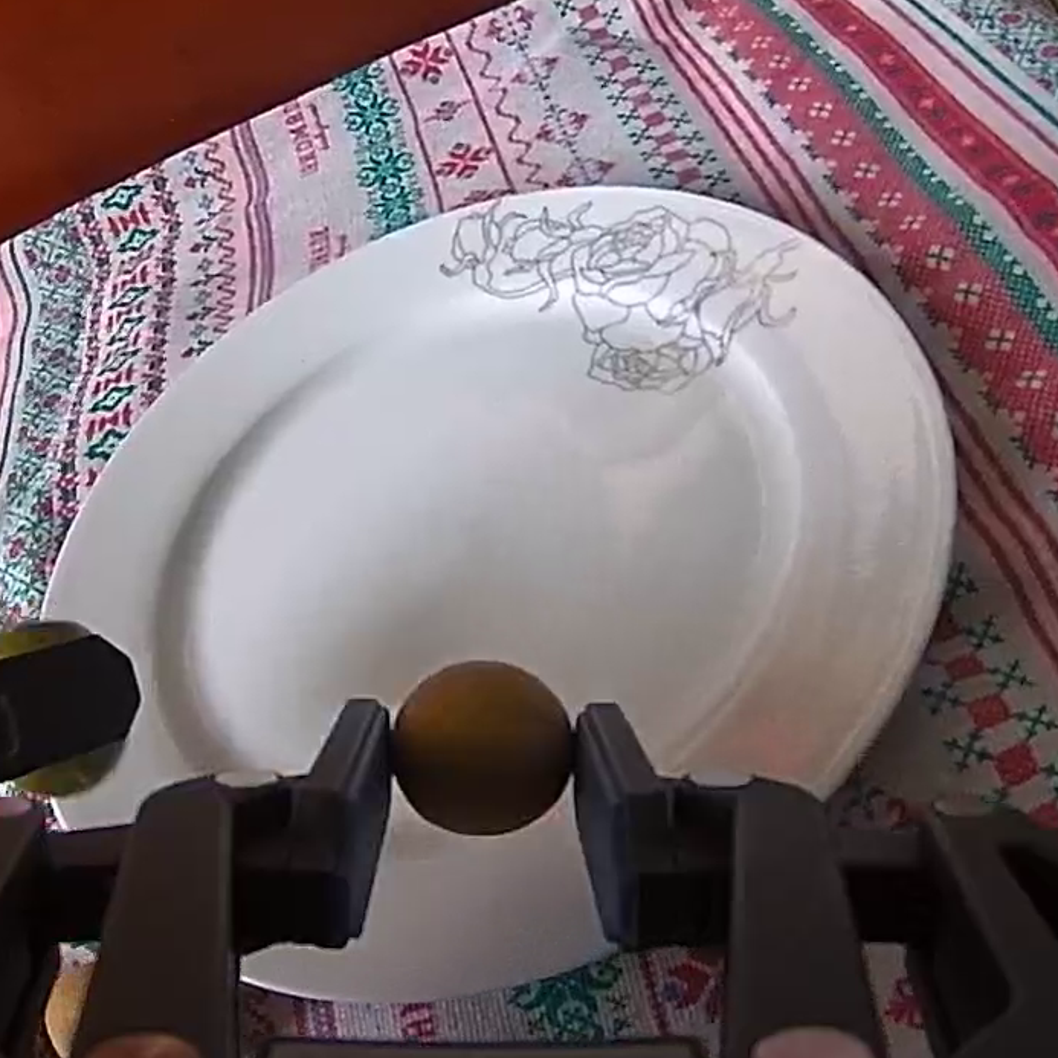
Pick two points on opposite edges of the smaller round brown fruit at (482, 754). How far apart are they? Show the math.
True size ≈ 2.2 cm
Edge pixels: (482, 661), (482, 835)
Size in pixels = 835 - 661 = 174 px
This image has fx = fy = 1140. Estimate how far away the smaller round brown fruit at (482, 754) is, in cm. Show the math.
Depth = focal length · true size / size in pixels = 1140 · 2.2 / 174 = 14.4 cm
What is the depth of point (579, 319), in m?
0.275
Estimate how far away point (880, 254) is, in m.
0.255
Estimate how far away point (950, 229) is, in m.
0.247
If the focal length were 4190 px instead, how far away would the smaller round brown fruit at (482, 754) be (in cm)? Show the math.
Depth = focal length · true size / size in pixels = 4190 · 2.2 / 174 = 53.0 cm
